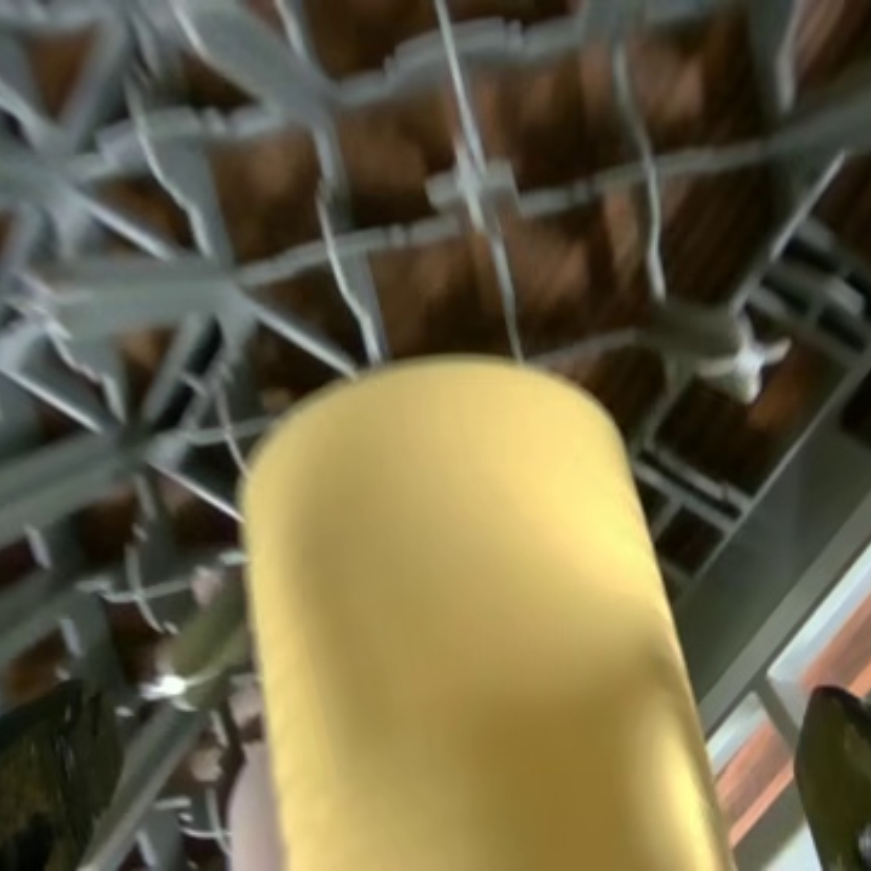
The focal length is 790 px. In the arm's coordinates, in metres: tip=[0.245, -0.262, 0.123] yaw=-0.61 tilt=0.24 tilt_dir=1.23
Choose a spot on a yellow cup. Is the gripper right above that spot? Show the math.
Yellow cup: at (458, 581)
Where the gripper would land: (449, 712)
Offset right in the picture ≈ 0.001 m
Offset up in the picture ≈ 0.011 m
Picture right, in the arm's axes = (cos(yaw), sin(yaw)) = (cos(-0.61), sin(-0.61)) = (0.820, -0.573)
Picture up, in the arm's axes = (-sin(yaw), cos(yaw)) = (0.573, 0.820)
Move = offset right · picture right + offset up · picture up = 0.001 · (0.820, -0.573) + 0.011 · (0.573, 0.820) = (0.007, 0.008) m
New position = tip + move = (0.245, -0.262) + (0.007, 0.008) = (0.252, -0.254) m
Length of the move = √(0.007² + 0.008²) = 0.011 m
Lined up (within 0.02 m)? 0.011 < 0.02, so yes
